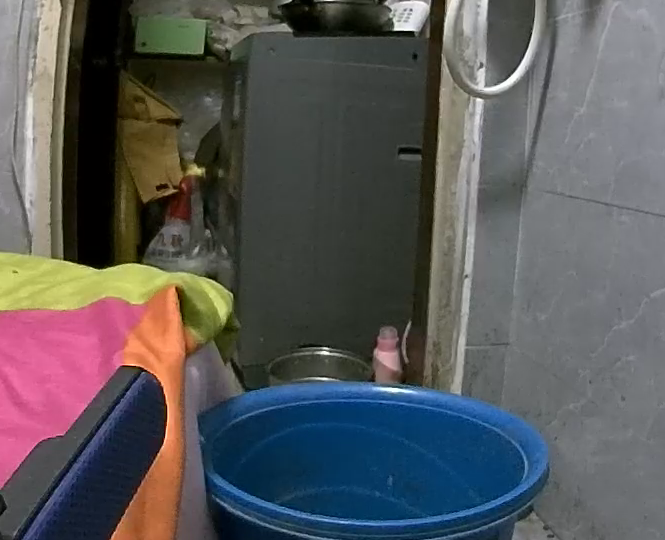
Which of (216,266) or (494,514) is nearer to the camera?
(494,514)

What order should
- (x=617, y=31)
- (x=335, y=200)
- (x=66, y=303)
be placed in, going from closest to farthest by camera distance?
(x=66, y=303)
(x=617, y=31)
(x=335, y=200)

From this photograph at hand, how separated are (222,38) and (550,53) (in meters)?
1.395

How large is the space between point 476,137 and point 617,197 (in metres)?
0.314

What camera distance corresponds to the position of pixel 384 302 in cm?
145.7

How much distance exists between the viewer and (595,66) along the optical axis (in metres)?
0.807

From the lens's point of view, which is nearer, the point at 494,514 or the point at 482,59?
the point at 494,514

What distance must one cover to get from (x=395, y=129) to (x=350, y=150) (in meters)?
0.119

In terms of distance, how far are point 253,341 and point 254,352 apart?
0.027 metres

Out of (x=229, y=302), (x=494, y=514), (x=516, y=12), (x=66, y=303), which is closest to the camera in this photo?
(x=494, y=514)

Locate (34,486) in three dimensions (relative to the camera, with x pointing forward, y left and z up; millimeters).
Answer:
(82, 46, -34)

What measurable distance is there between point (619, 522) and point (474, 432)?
1.415 ft

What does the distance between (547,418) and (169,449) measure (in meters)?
0.815

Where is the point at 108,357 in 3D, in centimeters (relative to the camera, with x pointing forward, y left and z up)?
(35.1, 13.5, -5.5)

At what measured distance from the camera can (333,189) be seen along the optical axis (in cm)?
137.9

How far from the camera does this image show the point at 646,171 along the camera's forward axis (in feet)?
2.325

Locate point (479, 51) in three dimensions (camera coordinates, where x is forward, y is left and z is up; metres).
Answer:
(0.983, -0.248, 0.372)

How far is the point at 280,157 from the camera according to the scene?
4.375 ft

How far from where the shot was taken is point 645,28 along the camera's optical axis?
68.4 cm

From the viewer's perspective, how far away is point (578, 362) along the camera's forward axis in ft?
2.881

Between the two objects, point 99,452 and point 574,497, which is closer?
point 99,452

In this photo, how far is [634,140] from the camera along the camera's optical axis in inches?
28.71

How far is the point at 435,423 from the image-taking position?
547mm
